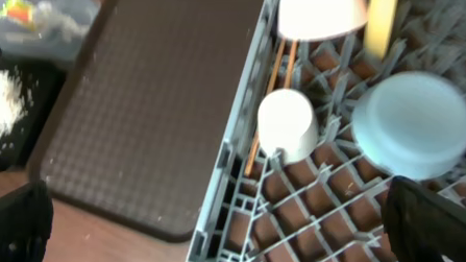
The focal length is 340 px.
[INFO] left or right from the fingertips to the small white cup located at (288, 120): right
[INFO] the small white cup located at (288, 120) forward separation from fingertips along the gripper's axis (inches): 9.4
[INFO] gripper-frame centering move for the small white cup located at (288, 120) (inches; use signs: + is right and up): 3.1, -4.4
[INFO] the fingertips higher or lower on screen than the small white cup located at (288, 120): lower
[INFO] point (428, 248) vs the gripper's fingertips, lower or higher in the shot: lower
